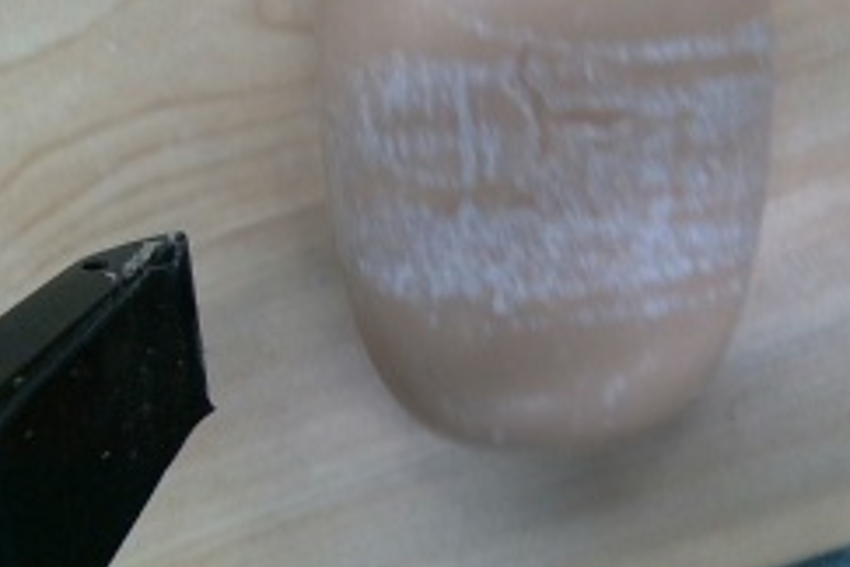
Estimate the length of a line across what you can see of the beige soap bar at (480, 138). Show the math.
Physical size ≈ 5.5 cm
Edge pixels: (323, 138), (767, 138)
Apparent size = 767 − 323 = 444 px
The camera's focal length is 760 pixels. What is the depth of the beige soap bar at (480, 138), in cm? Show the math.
Depth = focal length × physical size ÷ apparent size = 760 × 5.5 ÷ 444 = 9.4 cm
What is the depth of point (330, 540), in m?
0.140
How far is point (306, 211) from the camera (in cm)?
11.8
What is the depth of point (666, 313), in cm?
9.7
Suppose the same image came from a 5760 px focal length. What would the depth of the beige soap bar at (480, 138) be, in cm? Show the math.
Depth = focal length × physical size ÷ apparent size = 5760 × 5.5 ÷ 444 = 71.4 cm
